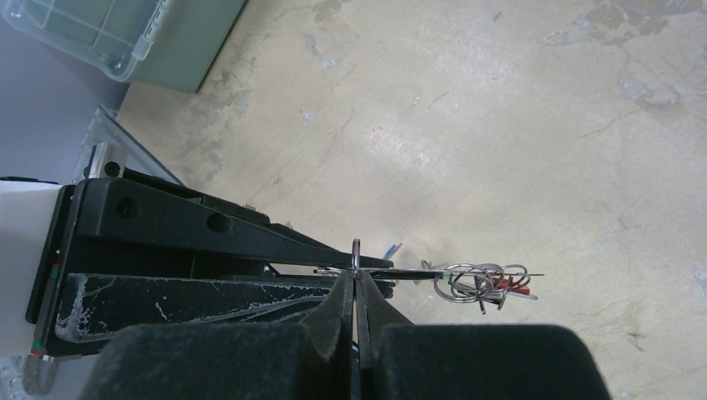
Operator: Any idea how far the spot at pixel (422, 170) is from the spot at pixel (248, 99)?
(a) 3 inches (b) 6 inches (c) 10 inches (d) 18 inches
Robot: (c) 10 inches
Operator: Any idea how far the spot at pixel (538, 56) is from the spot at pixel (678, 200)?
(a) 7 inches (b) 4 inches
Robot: (a) 7 inches
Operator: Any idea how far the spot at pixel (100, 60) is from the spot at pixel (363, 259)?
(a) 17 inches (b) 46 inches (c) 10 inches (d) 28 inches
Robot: (a) 17 inches
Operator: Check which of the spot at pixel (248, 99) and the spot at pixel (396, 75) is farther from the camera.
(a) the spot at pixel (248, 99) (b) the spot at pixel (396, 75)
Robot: (a) the spot at pixel (248, 99)
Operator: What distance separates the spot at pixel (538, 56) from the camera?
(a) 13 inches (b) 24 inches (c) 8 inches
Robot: (a) 13 inches
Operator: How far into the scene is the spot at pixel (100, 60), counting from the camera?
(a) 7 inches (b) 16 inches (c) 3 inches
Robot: (b) 16 inches
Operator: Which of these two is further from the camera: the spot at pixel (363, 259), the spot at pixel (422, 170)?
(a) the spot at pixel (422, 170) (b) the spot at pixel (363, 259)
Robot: (a) the spot at pixel (422, 170)
